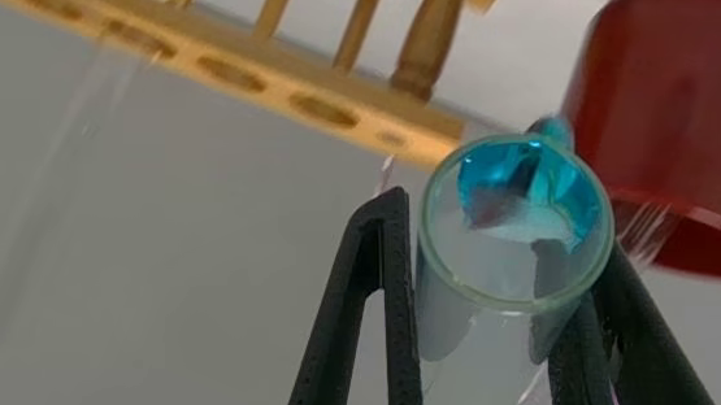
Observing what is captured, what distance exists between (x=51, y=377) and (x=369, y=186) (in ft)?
0.639

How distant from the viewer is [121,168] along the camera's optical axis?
0.452 meters

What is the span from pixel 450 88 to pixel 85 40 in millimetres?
196

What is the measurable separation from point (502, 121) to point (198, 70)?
251 millimetres

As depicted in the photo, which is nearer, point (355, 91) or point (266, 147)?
point (355, 91)

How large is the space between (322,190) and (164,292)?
0.332 ft

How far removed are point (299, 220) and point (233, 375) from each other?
3.58 inches

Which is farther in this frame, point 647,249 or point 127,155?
point 127,155

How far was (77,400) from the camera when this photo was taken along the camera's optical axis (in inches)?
17.07

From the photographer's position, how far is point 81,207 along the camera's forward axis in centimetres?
44.7

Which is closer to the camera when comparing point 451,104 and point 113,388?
point 113,388

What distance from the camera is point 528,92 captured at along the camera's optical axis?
1.391ft

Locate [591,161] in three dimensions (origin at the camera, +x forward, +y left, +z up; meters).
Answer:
(0.240, -0.067, 0.012)

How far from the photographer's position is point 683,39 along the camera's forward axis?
23.9 centimetres

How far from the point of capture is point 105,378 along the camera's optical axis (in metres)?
0.437

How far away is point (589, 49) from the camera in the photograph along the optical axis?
0.879 ft

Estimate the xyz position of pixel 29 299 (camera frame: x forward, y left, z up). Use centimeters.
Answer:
(43.6, 16.9, -5.0)

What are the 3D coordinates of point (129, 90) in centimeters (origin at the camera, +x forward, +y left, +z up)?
(45.8, 12.3, 5.9)

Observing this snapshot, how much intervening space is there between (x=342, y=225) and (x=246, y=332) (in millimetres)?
78

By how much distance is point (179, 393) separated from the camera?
44.2 cm

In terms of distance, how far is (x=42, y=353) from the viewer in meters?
0.434

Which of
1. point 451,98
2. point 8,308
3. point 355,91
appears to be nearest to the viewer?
point 355,91

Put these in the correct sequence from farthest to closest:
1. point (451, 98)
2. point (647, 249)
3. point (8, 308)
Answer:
point (451, 98)
point (8, 308)
point (647, 249)
